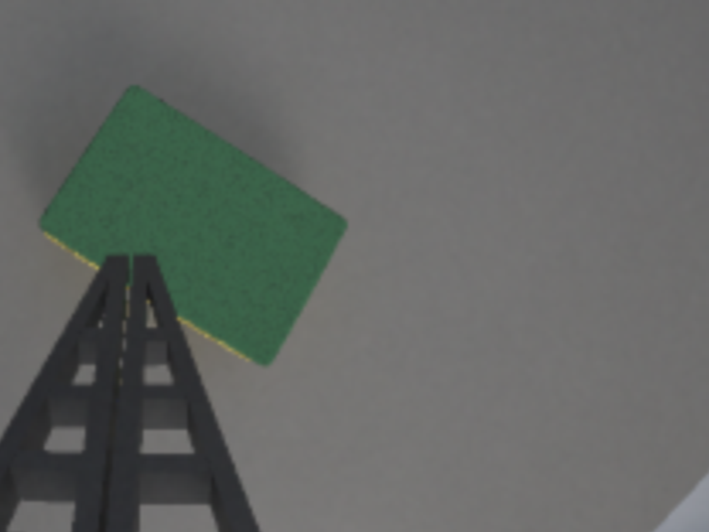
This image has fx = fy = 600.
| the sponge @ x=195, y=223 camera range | 199 mm |
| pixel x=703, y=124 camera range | 385 mm |
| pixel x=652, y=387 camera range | 344 mm |
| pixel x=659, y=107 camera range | 361 mm |
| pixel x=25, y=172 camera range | 203 mm |
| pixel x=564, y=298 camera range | 311 mm |
